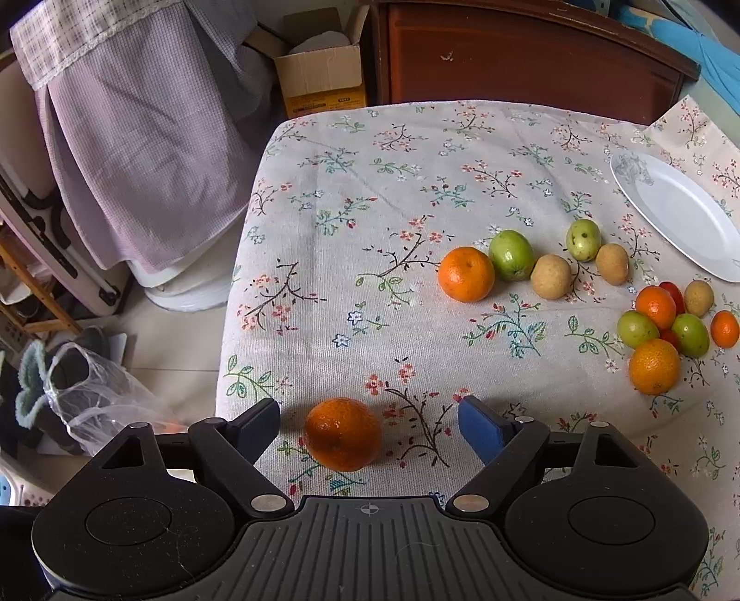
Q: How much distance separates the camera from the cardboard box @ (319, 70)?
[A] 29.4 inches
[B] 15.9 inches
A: [B] 15.9 inches
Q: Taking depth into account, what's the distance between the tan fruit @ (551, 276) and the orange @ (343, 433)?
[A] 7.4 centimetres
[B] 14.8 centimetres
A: [B] 14.8 centimetres
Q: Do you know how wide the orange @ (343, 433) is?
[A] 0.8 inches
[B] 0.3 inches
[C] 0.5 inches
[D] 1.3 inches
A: [D] 1.3 inches
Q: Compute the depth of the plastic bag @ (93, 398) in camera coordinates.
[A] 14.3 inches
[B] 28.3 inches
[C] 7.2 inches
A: [A] 14.3 inches
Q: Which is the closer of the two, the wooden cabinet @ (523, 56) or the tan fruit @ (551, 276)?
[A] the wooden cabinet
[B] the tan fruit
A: [B] the tan fruit
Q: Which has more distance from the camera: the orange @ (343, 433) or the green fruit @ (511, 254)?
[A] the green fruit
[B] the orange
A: [A] the green fruit
